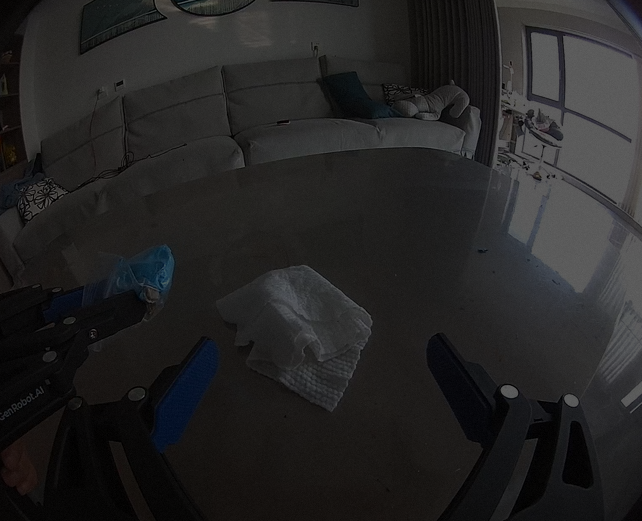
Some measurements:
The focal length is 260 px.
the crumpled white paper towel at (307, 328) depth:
16.1 centimetres.
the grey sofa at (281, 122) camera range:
126.4 centimetres.
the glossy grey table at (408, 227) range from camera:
31.2 centimetres.
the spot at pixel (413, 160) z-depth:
58.2 centimetres.
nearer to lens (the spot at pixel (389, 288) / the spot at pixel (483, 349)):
The spot at pixel (483, 349).
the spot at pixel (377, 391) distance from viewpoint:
14.9 centimetres.
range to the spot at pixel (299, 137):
112.4 centimetres.
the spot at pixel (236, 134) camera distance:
138.9 centimetres.
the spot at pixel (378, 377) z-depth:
15.6 centimetres.
